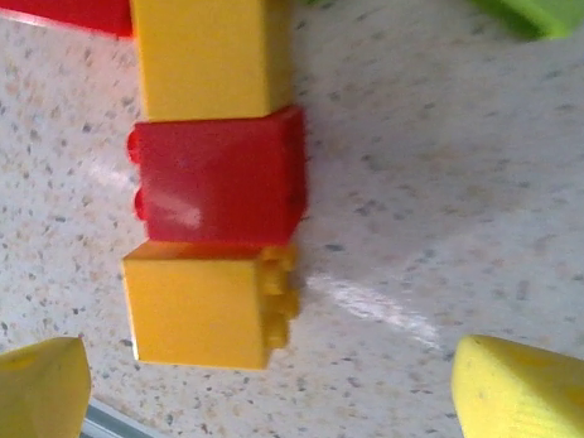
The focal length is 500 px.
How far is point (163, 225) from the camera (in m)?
0.13
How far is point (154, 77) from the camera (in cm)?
11.9
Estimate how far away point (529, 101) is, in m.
0.13
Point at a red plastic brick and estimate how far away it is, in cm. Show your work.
Pixel: (222, 179)
Edges: (214, 120), (227, 241)
Apparent span = √((227 − 214)² + (241 − 120)²) = 122 px
True span ≈ 3.1 cm
Distance = focal length × true span / apparent span = 500 × 3.1 / 122 = 12.7 cm
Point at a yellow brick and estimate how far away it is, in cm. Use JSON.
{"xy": [207, 8], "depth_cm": 11.2}
